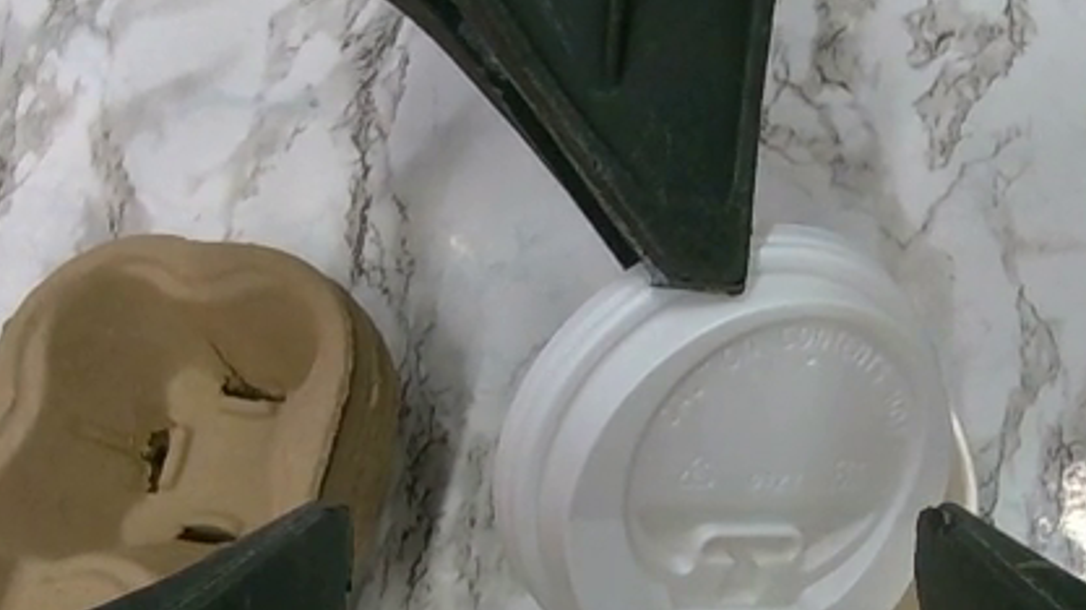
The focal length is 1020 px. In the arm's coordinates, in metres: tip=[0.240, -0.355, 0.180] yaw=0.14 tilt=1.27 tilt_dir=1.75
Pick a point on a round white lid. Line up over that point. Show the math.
Round white lid: at (714, 475)
Spot straight below the gripper: (657, 578)
Offset right in the image ≈ 0.010 m
Offset up in the image ≈ 0.016 m
Image right, in the arm's axes = (cos(yaw), sin(yaw)) = (cos(0.14), sin(0.14)) = (0.990, 0.140)
Image up, in the arm's axes = (-sin(yaw), cos(yaw)) = (-0.140, 0.990)
Move = offset right × image right + offset up × image up = 0.010 × (0.990, 0.140) + 0.016 × (-0.140, 0.990) = (0.008, 0.017) m
Goal = tip + move = (0.240, -0.355) + (0.008, 0.017) = (0.248, -0.338) m
Distance to move = √(0.008² + 0.017²) = 0.019 m
Already lined up (within 0.02 m)? 0.019 < 0.02, so yes
